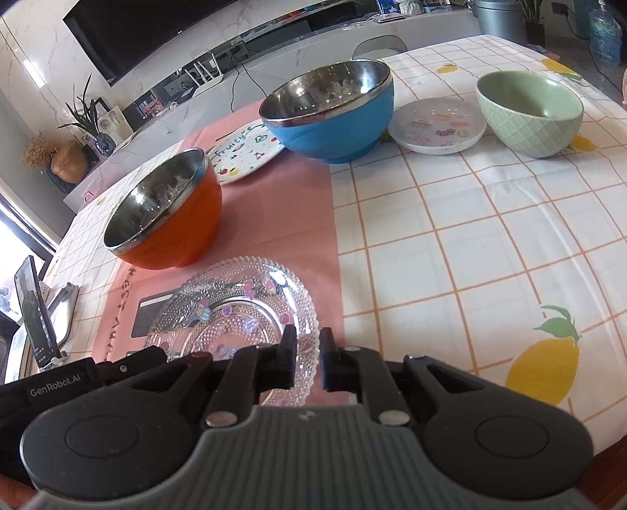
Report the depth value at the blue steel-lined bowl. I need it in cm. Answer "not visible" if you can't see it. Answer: Its depth is about 19.4 cm.
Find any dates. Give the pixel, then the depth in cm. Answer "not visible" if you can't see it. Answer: not visible
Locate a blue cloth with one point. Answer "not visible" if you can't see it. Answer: not visible
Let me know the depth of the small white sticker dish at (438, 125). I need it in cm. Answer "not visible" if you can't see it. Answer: 24.0 cm, roughly.
